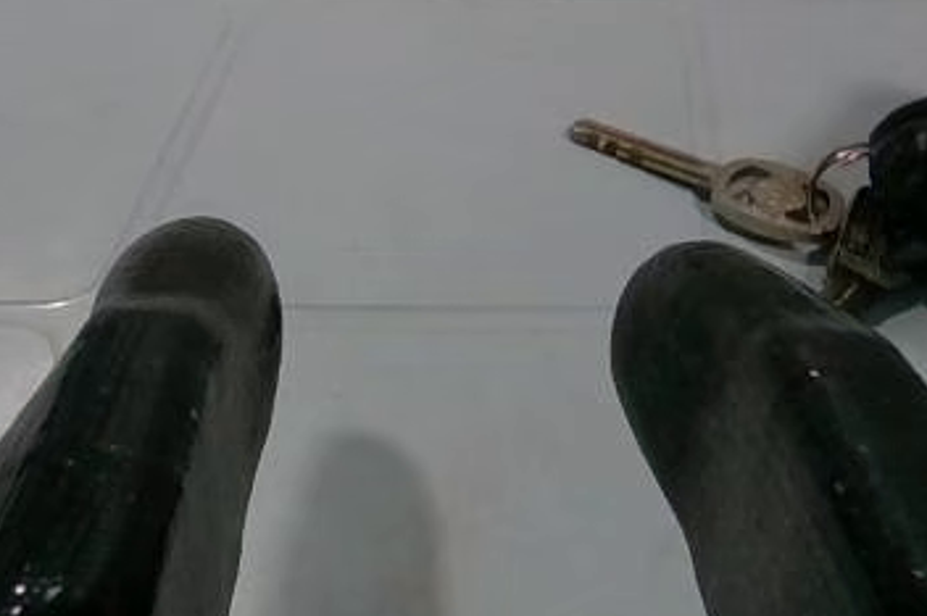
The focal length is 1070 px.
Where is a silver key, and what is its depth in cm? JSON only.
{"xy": [759, 193], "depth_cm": 20.2}
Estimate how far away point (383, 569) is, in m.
0.141
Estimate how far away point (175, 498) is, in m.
0.065
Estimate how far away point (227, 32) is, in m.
0.252
